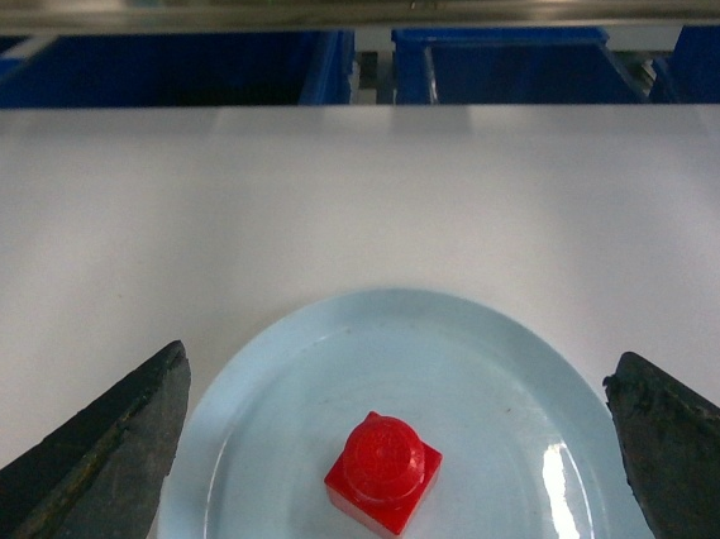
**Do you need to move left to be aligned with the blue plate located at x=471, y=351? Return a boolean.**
false

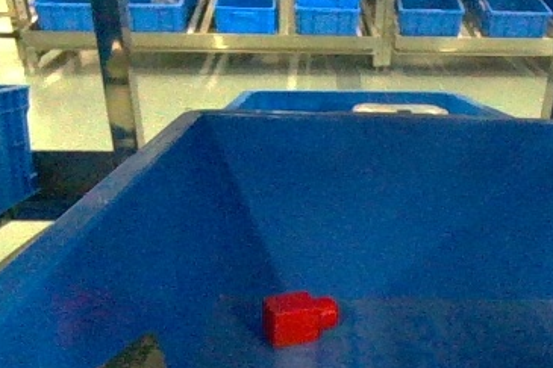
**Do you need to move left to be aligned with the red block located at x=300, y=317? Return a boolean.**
true

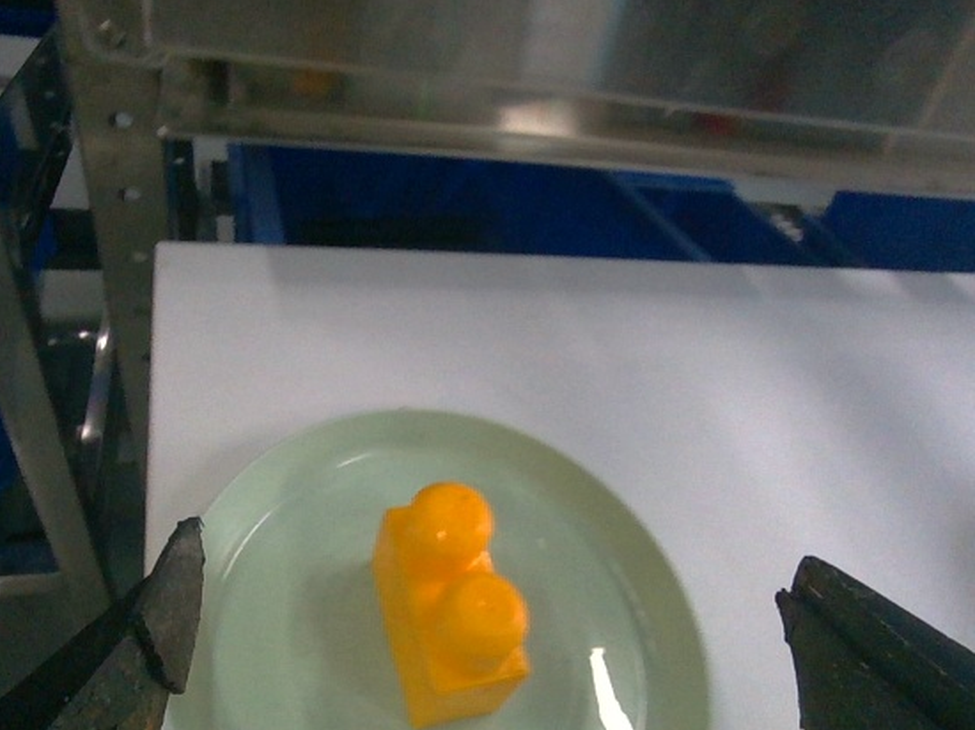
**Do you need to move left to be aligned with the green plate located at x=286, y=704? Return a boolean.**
true

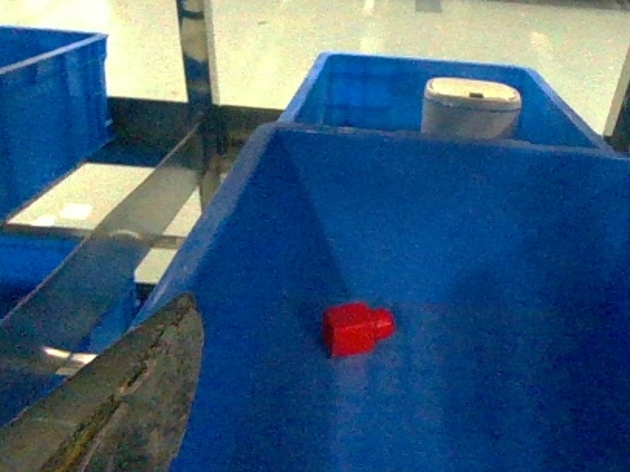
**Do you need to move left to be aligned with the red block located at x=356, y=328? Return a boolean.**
true

